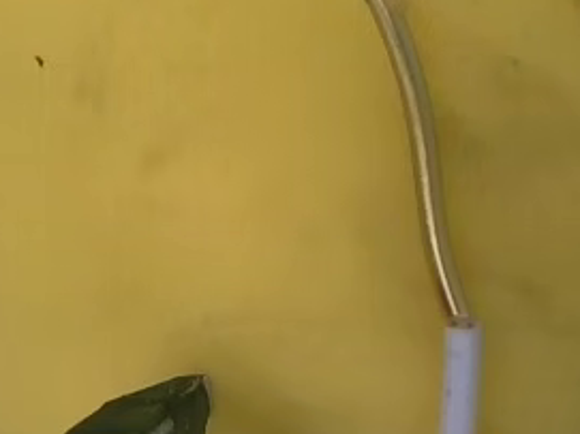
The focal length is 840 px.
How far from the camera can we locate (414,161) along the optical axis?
0.10m

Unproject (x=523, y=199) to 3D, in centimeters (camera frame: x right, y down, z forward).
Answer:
(2.8, -0.2, 9.8)

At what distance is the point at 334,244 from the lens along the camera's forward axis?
0.333ft

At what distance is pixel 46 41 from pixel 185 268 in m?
0.03

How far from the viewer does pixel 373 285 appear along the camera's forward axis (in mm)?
101

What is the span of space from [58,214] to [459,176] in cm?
4.9

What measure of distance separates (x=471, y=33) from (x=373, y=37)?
0.037 ft

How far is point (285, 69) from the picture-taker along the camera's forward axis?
0.333ft

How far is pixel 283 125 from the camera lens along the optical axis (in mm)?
102

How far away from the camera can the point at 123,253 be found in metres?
0.11

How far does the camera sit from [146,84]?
10.4 cm

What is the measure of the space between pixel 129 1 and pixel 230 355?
0.04 metres

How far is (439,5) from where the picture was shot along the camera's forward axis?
0.322 ft

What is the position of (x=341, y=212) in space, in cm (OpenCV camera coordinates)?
(0.6, 0.0, 10.1)

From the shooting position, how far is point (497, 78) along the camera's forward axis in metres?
0.10

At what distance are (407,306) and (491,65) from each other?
30 millimetres

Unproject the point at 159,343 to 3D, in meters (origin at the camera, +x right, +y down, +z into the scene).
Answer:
(-0.016, 0.016, 0.106)

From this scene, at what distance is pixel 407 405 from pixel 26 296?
50 millimetres
